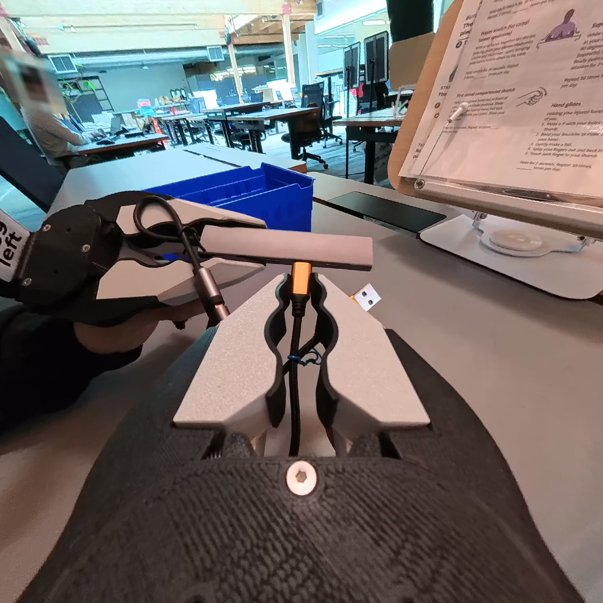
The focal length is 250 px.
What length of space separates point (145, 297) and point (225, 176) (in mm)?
460

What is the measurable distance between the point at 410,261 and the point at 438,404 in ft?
1.149

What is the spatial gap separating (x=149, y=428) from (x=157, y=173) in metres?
1.209

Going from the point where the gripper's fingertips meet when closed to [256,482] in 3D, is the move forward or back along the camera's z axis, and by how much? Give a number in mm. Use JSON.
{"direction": "back", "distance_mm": 104}

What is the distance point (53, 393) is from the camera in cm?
23.6

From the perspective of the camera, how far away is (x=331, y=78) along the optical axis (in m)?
4.879

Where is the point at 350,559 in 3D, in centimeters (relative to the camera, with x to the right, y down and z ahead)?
(0.8, 4.1, 4.0)

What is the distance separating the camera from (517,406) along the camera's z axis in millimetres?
204

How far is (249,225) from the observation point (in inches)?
6.38

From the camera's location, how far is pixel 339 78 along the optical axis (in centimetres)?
480.9

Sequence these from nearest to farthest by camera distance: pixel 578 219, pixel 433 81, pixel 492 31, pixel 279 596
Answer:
pixel 279 596
pixel 578 219
pixel 492 31
pixel 433 81

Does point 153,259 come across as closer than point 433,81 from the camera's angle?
Yes

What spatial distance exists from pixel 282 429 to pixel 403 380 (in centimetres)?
16.5

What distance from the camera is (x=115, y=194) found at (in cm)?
17.9

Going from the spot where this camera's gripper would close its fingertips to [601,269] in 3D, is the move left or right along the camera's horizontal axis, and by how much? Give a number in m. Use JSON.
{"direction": "right", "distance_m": 0.373}

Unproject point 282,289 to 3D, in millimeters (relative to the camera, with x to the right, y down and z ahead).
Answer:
(-9, -6, 120)

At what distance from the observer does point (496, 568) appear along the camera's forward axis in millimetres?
39

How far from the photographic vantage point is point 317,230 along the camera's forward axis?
0.500 metres

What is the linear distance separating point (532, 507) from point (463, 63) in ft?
1.424

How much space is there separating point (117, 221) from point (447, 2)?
319.07 inches

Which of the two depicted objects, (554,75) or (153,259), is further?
(554,75)

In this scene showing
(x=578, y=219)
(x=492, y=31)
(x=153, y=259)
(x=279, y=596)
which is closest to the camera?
(x=279, y=596)

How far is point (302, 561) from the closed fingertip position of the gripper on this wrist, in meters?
0.126

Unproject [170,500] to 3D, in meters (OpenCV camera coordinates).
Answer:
(-0.024, 0.036, 0.046)

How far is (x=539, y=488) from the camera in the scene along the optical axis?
16.4 cm

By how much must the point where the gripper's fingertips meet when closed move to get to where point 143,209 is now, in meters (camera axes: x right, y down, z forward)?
(-0.107, -0.048, 0.019)
